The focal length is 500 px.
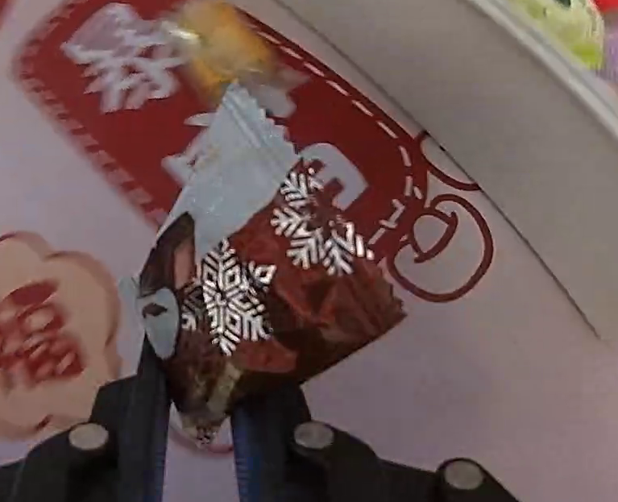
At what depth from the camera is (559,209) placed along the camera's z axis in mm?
131

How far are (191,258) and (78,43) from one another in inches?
7.31

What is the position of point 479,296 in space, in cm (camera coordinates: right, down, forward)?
(6.2, 1.7, 17.0)

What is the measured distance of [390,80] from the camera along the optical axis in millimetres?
170

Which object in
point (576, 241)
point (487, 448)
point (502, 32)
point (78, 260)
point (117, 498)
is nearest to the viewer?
point (117, 498)

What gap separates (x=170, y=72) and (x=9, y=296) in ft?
0.401

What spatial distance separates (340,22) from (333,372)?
0.404 ft

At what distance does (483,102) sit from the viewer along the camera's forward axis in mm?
128

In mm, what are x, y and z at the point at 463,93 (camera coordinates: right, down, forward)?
(47, -44, 133)

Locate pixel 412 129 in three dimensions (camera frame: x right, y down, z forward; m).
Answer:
(0.042, -0.046, 0.186)

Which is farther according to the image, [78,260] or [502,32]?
[78,260]

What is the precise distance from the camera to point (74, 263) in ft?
0.594

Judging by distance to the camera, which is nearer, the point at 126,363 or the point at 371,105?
the point at 126,363

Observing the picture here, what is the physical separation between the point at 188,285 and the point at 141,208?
107 millimetres

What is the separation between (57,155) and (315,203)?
0.163 m

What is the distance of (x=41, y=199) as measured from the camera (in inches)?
7.47

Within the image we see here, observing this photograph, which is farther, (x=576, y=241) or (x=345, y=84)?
(x=345, y=84)

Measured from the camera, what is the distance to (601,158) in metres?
0.097

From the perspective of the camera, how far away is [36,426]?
16.4 cm

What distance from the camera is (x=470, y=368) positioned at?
6.43 inches

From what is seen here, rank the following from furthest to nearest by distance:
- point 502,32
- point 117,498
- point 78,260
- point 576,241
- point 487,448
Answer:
1. point 78,260
2. point 487,448
3. point 576,241
4. point 502,32
5. point 117,498

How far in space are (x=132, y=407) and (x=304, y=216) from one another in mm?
47

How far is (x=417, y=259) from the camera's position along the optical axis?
174mm
